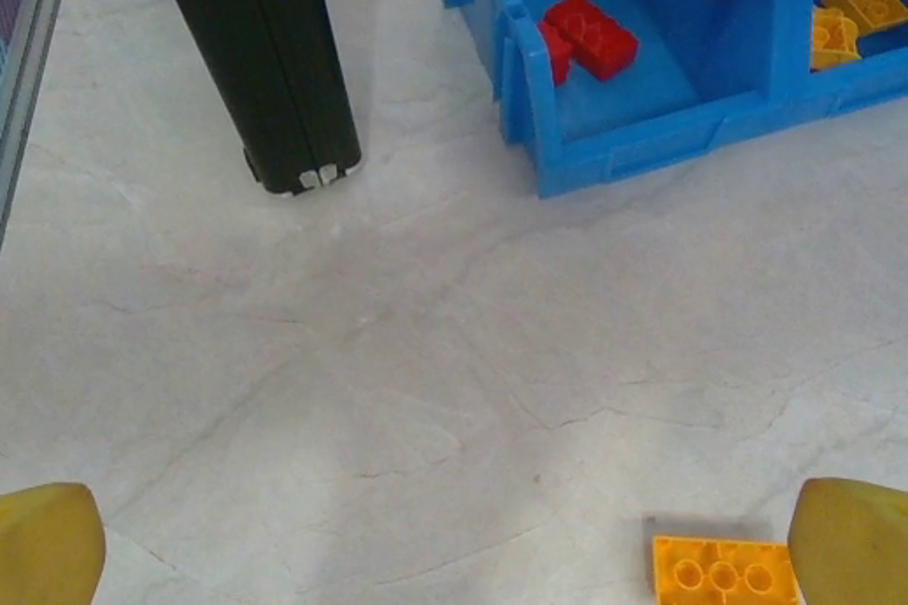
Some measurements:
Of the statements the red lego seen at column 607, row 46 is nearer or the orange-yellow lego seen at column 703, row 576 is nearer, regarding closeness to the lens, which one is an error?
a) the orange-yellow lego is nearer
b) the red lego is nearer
b)
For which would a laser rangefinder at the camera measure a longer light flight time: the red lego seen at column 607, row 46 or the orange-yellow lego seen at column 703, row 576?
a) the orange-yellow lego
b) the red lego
b)
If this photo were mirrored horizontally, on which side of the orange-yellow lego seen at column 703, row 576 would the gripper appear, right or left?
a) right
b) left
a)
